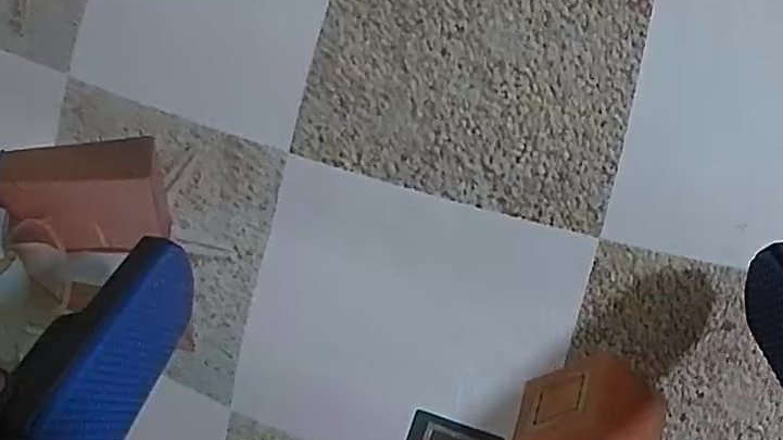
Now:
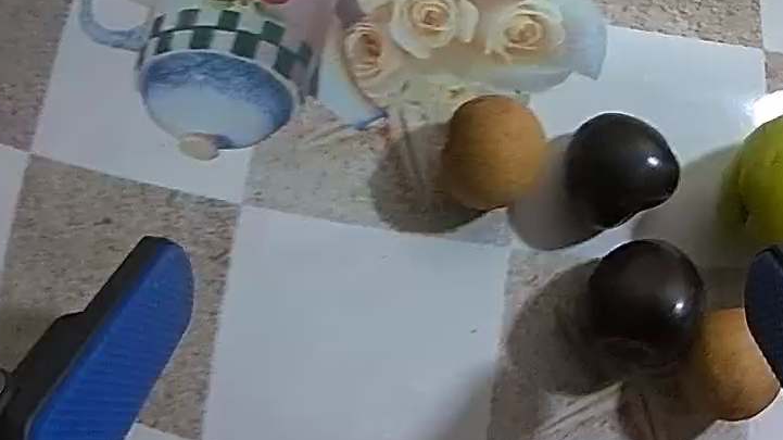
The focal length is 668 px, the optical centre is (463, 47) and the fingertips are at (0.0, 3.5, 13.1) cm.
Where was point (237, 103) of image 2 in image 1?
out of view
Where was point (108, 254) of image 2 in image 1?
[486, 1]
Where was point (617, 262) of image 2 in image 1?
out of view
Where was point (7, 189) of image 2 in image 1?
out of view
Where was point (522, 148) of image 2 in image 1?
out of view
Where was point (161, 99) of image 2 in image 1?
out of view
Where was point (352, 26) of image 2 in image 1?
out of view
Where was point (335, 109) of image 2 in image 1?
out of view
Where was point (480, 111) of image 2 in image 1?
out of view
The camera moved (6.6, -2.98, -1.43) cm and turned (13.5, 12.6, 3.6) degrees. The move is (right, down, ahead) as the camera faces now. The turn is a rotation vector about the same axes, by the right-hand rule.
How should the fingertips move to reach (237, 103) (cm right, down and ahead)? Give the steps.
Match in image 1: out of view, so can't triangulate
Depth ≈ 16.5 cm
Right of the camera ≈ -5.8 cm
Down from the camera ≈ 1.5 cm
Offset = (right, down, depth) - fingertips = (-5.8, 1.5, 16.5) - (0.0, 3.5, 13.1) = (-5.8, -2.0, 3.4) cm
Would closing now pinch that exact spot? no
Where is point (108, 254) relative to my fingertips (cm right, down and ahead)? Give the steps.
Match in image 1: (486, 1)
Lens distortion: too large to triangulate
Depth ≈ 14.8 cm
Right of the camera ≈ -9.1 cm
Down from the camera ≈ 5.3 cm
Offset = (right, down, depth) - fingertips = (-9.1, 5.3, 14.8) - (0.0, 3.5, 13.1) = (-9.1, 1.8, 1.7) cm
Would closing now pinch that exact spot? no
